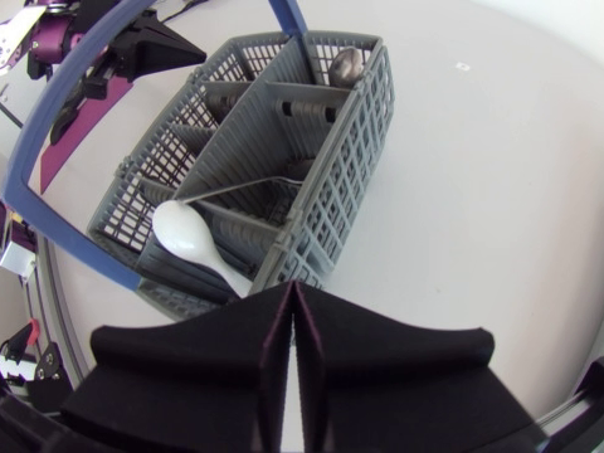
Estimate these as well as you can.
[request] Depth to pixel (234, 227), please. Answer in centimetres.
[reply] About 15.9 cm.
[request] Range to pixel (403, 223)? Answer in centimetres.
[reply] It's roughly 23.6 cm from the lens.
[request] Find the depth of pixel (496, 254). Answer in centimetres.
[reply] 20.1 cm.
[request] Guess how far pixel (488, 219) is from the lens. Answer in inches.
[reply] I'd estimate 8.4 in.
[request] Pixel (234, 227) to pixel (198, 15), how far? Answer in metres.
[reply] Roughly 0.813 m in a straight line.
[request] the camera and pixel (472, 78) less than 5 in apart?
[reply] no
